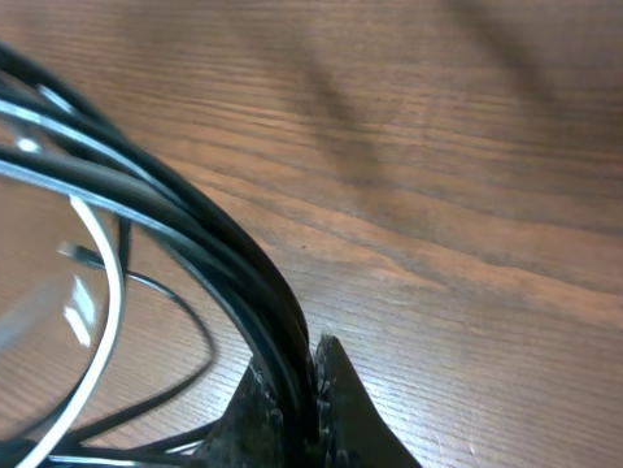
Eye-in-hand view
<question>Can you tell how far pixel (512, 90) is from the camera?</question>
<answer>about 9.3 in</answer>
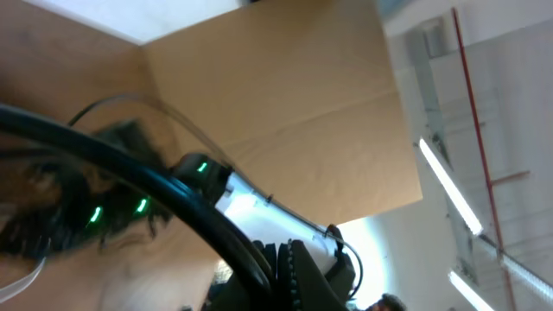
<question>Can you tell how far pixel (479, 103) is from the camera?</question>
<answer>about 116.3 in</answer>
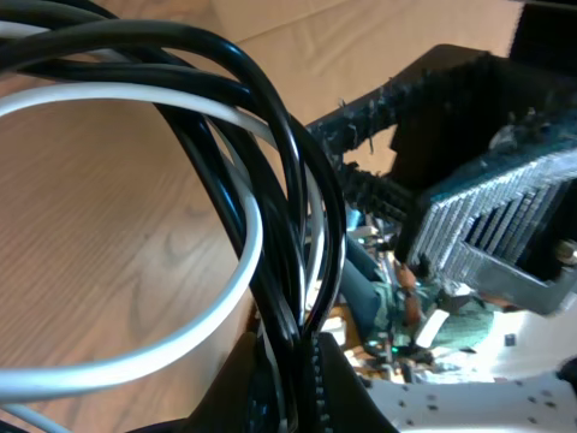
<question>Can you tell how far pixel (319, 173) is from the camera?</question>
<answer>about 3.9 in</answer>
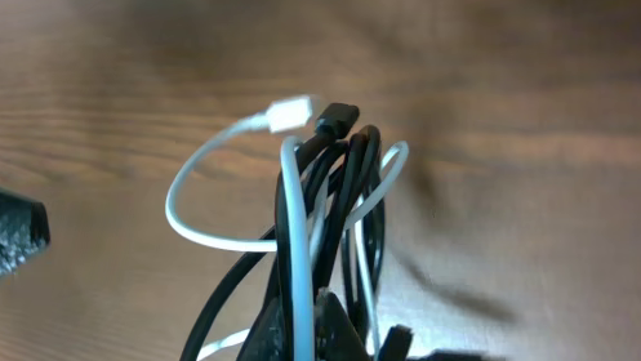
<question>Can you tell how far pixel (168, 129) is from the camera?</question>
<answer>about 12.9 in</answer>
